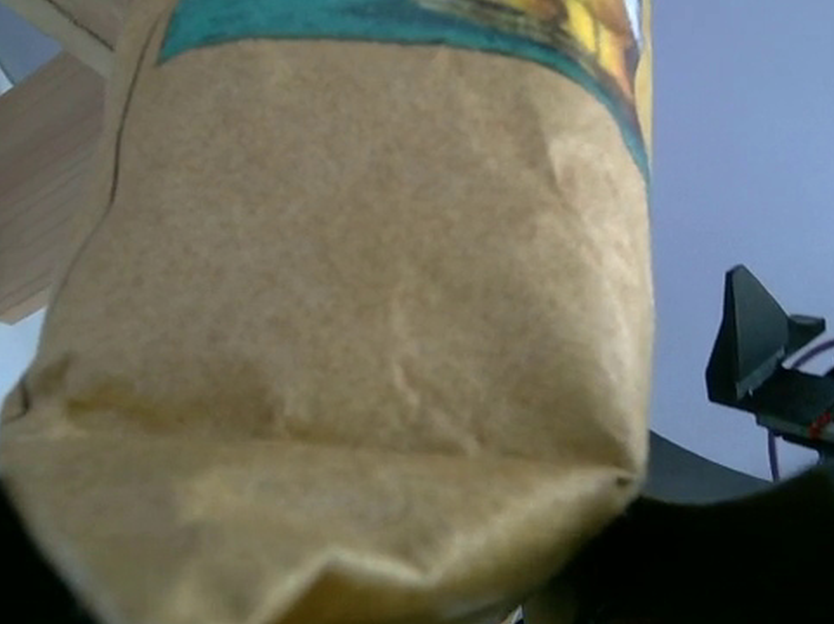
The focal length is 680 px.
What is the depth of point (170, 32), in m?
0.085
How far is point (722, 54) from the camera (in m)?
0.566
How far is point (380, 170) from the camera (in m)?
0.072
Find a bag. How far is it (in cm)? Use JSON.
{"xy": [323, 413], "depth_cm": 6.3}
